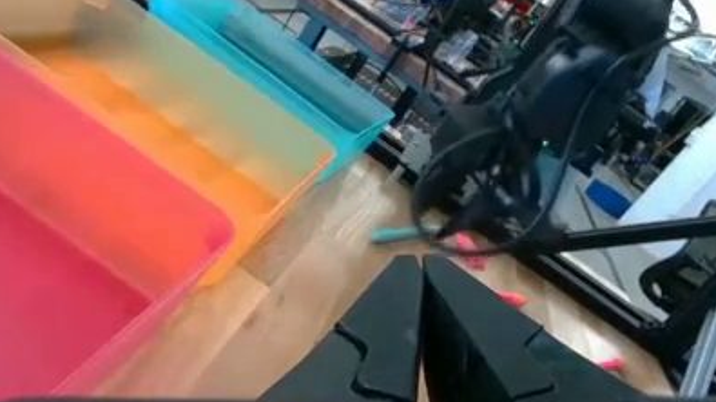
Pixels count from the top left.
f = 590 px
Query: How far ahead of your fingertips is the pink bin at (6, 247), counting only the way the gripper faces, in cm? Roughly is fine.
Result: 17 cm
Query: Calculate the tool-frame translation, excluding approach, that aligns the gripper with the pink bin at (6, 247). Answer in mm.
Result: left by 200 mm, down by 77 mm
